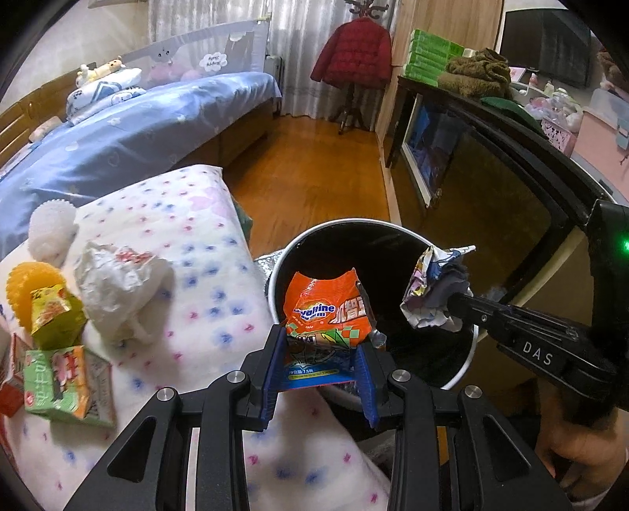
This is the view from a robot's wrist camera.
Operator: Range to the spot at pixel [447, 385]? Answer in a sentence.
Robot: Looking through the camera, the spot at pixel [447, 385] is about 15.5 centimeters away.
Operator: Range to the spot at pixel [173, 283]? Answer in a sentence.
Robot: The spot at pixel [173, 283] is at a depth of 16.1 centimeters.
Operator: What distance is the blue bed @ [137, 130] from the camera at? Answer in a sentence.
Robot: The blue bed @ [137, 130] appears at a camera distance of 43.8 centimeters.
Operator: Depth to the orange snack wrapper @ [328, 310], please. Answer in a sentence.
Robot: The distance between the lens and the orange snack wrapper @ [328, 310] is 11.6 centimeters.
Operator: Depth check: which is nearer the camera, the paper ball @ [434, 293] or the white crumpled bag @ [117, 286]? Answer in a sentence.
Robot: Comparing the paper ball @ [434, 293] and the white crumpled bag @ [117, 286], the smaller distance from the camera belongs to the white crumpled bag.
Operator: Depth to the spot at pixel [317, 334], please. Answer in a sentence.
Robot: Along the camera's viewing axis, the spot at pixel [317, 334] is 10.5 centimeters out.
